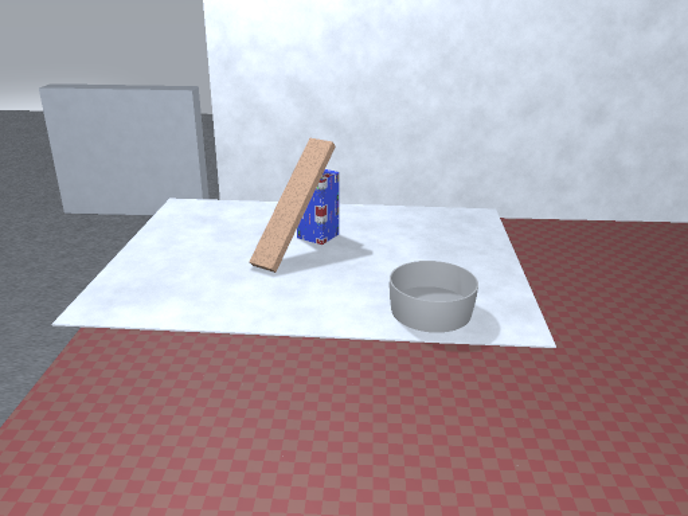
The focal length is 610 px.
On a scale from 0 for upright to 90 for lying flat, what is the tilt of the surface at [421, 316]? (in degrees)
about 6°
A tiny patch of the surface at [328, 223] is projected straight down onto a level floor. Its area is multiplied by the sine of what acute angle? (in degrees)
about 0°
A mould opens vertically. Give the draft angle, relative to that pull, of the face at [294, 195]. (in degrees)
about 47°
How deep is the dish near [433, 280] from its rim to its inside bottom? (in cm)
about 3.5 cm
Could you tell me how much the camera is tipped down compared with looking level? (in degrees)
about 26°
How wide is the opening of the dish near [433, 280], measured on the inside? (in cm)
about 10.2 cm
